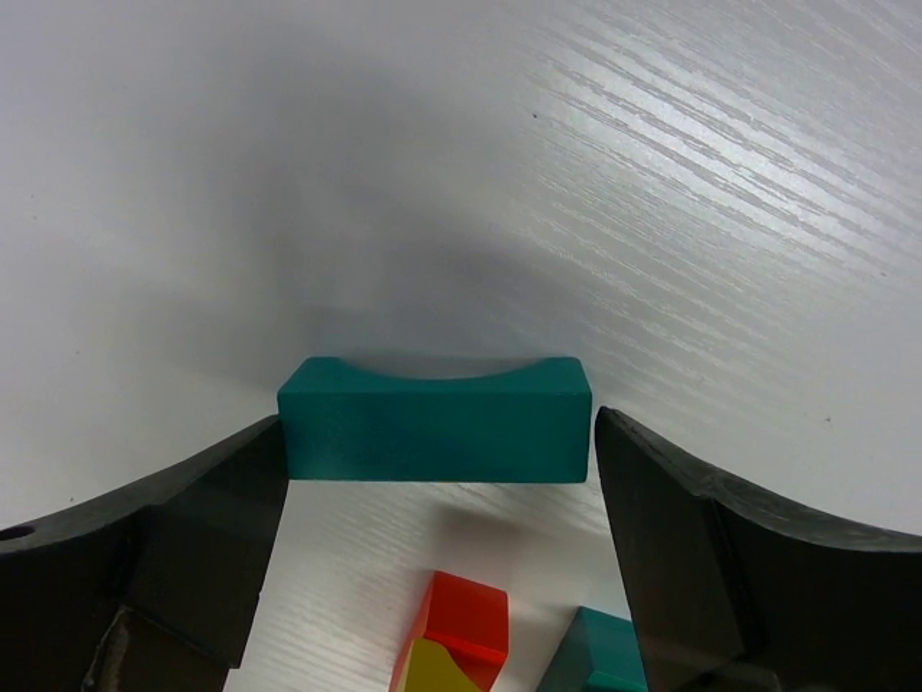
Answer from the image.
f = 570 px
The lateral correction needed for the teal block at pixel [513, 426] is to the right.
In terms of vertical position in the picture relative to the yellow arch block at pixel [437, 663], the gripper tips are further up.
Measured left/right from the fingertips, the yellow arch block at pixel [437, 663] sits 0.002 m to the left.
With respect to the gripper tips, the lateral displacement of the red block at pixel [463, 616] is 0.005 m to the right.
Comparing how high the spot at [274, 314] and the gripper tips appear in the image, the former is higher.
